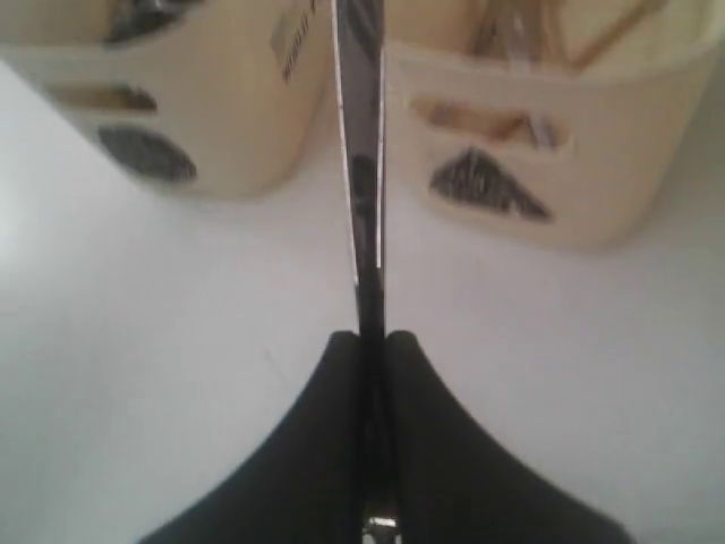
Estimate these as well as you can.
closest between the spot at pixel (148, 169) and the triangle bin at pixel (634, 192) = The triangle bin at pixel (634, 192)
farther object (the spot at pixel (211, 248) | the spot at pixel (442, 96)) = The spot at pixel (211, 248)
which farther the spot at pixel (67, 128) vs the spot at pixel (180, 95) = The spot at pixel (67, 128)
